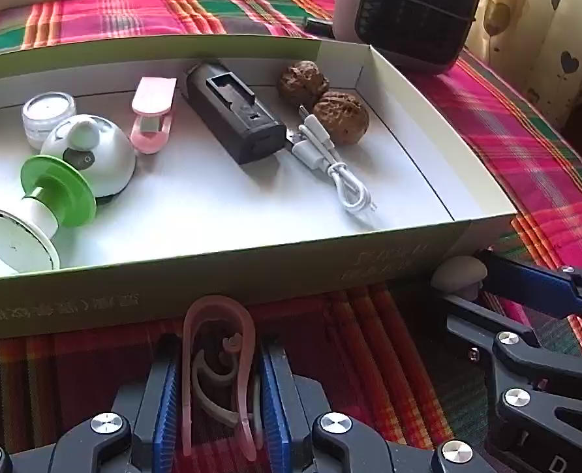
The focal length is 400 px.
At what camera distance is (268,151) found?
190 millimetres

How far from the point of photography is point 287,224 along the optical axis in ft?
0.556

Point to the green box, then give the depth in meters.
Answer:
(152,289), 0.109 meters

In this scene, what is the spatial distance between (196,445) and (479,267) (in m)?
0.127

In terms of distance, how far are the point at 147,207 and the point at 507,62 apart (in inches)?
34.64

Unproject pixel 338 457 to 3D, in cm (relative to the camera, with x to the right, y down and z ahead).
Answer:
(1.1, 4.5, 7.3)

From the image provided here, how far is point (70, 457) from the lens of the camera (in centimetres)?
6.0

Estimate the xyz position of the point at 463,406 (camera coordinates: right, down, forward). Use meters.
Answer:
(0.070, 0.065, 0.138)

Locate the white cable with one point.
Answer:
(333, 173)

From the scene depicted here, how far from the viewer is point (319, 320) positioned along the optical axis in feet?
0.478

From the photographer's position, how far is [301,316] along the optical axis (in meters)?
0.145

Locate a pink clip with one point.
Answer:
[218, 368]

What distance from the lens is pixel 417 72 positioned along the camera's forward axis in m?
0.319

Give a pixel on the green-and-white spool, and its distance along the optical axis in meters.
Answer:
[34, 218], 0.108 meters

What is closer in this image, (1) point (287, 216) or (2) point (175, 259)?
(2) point (175, 259)

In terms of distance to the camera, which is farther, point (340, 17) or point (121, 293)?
point (340, 17)

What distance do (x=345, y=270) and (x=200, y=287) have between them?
5.1 cm

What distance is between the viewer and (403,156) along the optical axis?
224 millimetres

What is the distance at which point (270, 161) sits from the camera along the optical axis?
0.630 feet

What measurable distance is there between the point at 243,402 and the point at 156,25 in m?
0.280

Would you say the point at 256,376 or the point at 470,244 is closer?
the point at 256,376
